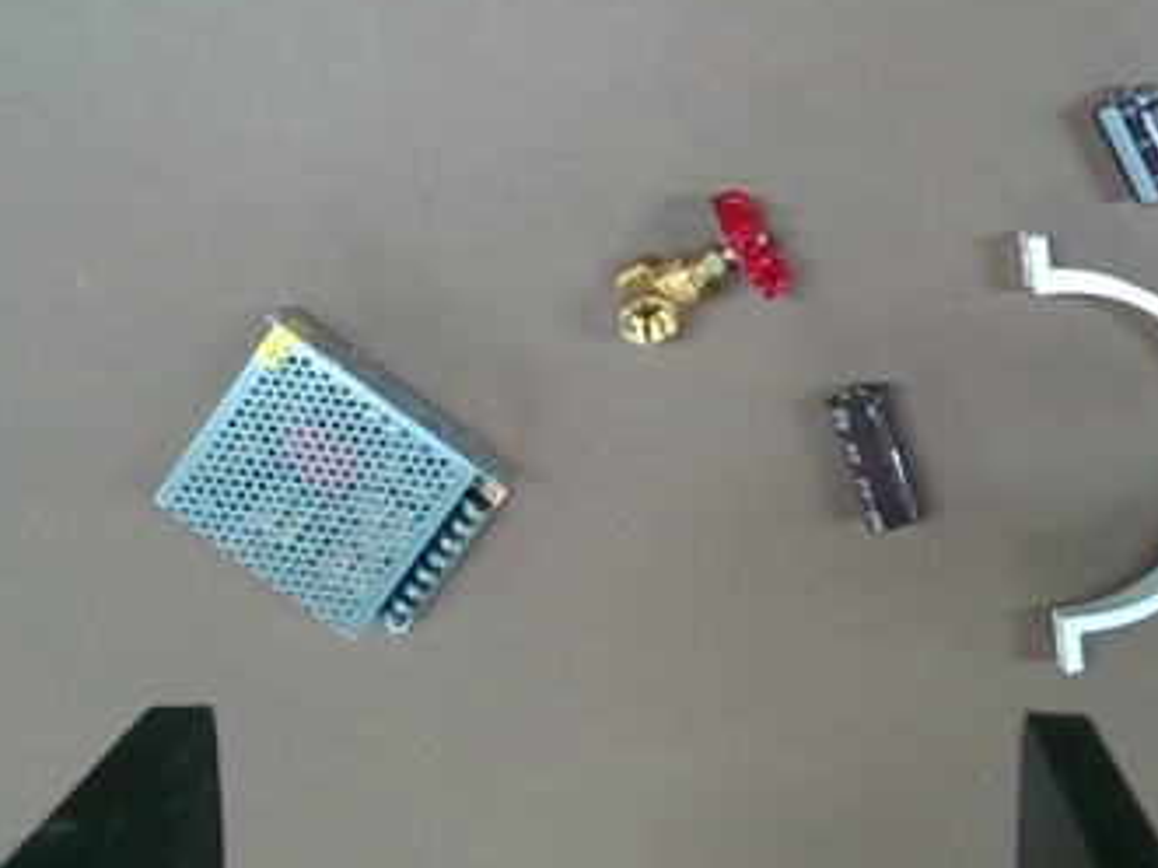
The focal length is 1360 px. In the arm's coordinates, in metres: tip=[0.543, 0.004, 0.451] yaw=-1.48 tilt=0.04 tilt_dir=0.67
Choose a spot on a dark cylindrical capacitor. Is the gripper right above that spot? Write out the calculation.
Dark cylindrical capacitor: pixel (869, 435)
Where the gripper would land: (703, 351)
Error right in the image ≈ 0.074 m
Error up in the image ≈ -0.037 m
Image right, in the arm's axes = (cos(yaw), sin(yaw)) = (cos(-1.48), sin(-1.48)) = (0.091, -0.996)
Image up, in the arm's axes = (-sin(yaw), cos(yaw)) = (0.996, 0.091)
Move = error right × image right + error up × image up = 0.074 × (0.091, -0.996) + (-0.037) × (0.996, 0.091) = (-0.030, -0.077) m
Goal = tip + move = (0.543, 0.004) + (-0.030, -0.077) = (0.513, -0.073) m
Distance to move = √((-0.030)² + (-0.077)²) = 0.083 m
Lined up (within 0.02 m)? 0.083 ≥ 0.02, so no
